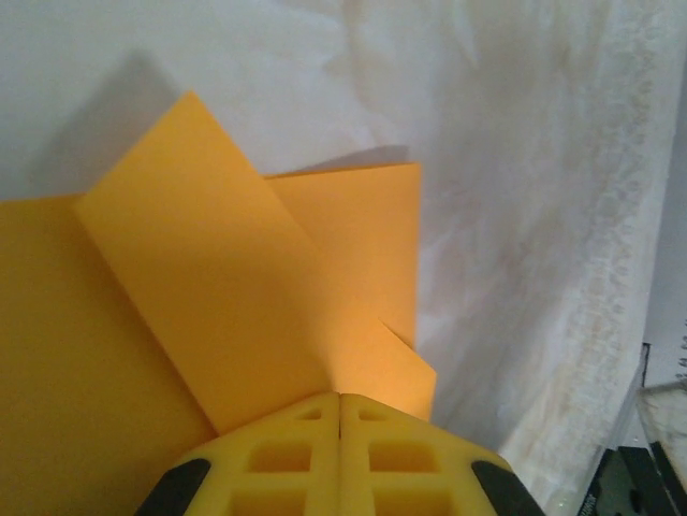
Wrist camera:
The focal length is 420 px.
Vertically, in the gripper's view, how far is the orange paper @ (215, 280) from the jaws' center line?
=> up by 4.0cm
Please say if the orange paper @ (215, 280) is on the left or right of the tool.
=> left
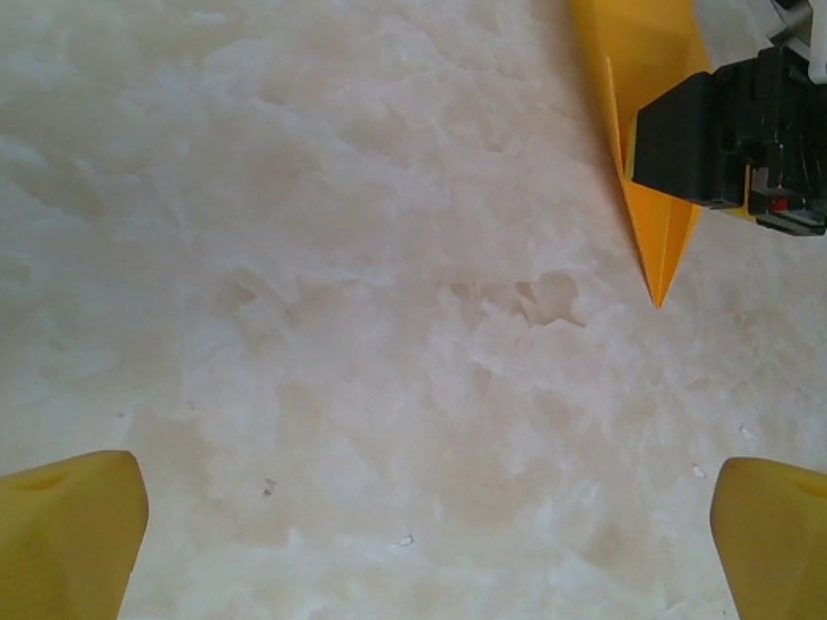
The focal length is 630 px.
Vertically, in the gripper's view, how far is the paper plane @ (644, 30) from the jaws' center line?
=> up by 3.3cm
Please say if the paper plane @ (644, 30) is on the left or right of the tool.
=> right
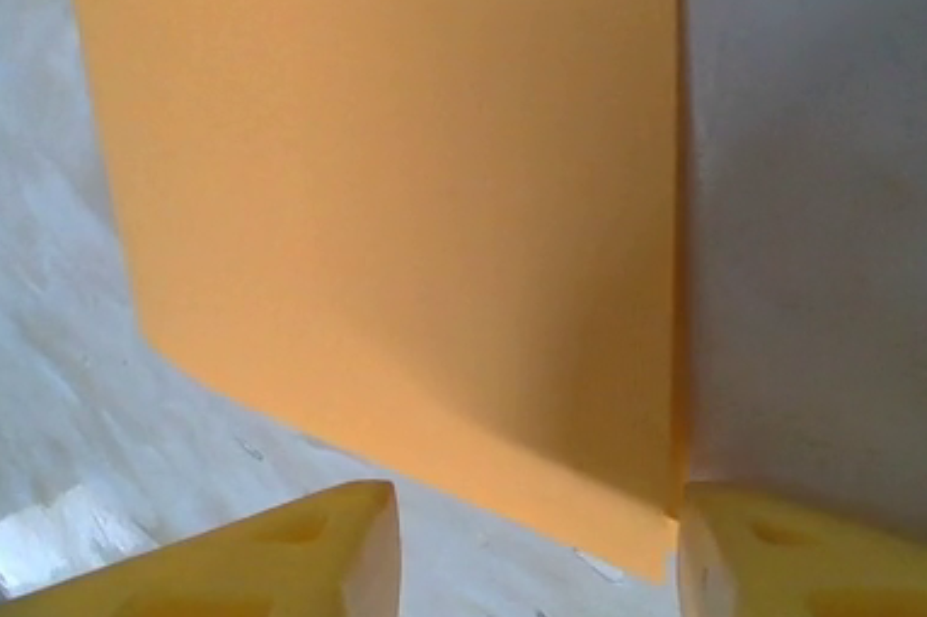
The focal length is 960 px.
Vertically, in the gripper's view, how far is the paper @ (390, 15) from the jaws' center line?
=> up by 4.4cm
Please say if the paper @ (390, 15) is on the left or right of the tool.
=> left
